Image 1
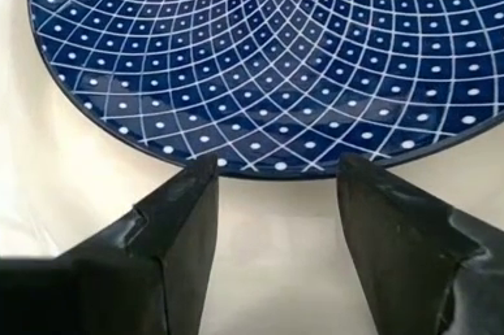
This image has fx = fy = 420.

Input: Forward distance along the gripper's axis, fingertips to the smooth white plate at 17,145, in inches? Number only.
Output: 1.4
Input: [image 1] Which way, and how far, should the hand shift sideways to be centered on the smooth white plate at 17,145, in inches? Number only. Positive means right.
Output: -3.4
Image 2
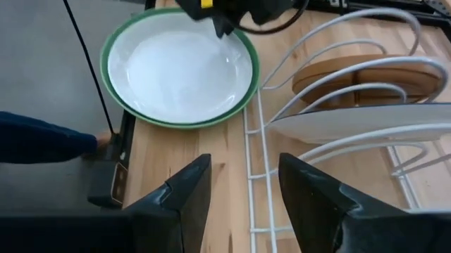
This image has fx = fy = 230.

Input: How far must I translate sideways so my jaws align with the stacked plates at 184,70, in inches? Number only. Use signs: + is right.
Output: -3.2
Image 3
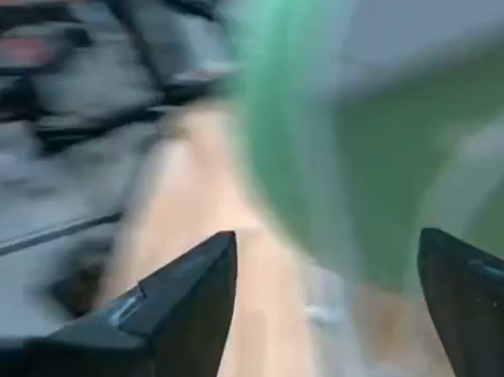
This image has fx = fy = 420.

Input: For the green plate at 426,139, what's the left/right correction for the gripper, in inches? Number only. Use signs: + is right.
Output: 1.4
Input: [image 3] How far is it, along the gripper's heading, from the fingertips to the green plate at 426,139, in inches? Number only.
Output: 1.8
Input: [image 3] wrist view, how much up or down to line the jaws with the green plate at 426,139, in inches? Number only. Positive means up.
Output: 0.7
